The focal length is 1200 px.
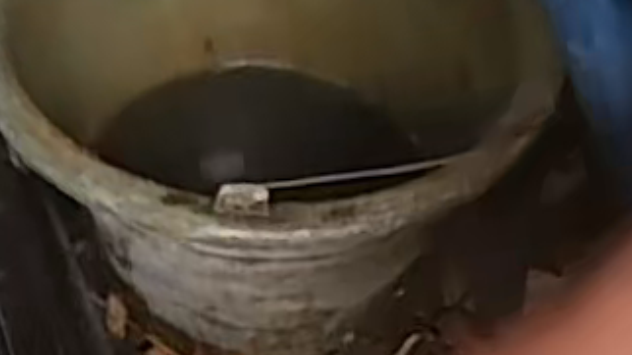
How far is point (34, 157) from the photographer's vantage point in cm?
52.9

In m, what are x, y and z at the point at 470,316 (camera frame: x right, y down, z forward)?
(0.089, 0.081, 0.707)

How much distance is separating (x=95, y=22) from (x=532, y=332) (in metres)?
0.39

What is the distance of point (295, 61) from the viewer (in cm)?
75.4

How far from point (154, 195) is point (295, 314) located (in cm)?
14.6

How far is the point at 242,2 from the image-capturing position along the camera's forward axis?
72.8 centimetres

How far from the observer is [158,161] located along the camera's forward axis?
702 mm

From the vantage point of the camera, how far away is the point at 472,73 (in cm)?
71.6

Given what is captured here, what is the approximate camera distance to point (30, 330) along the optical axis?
46.0cm

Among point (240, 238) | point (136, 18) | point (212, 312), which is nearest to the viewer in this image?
point (240, 238)

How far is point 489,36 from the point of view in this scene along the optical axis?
0.69m

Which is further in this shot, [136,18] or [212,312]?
[136,18]

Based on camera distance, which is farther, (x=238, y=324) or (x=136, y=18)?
(x=136, y=18)

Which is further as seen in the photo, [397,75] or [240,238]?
[397,75]

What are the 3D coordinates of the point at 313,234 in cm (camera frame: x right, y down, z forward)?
(-0.1, 2.4, 51.3)

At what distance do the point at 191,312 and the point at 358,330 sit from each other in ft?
0.36

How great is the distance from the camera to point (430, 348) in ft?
2.28

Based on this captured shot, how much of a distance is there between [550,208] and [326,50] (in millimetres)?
165

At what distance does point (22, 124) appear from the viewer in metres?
0.53

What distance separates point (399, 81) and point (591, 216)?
13.8cm

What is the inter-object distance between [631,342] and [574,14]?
0.16m

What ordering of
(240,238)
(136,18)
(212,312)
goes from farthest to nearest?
1. (136,18)
2. (212,312)
3. (240,238)

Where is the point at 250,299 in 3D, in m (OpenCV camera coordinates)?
(-0.034, 0.062, 0.614)
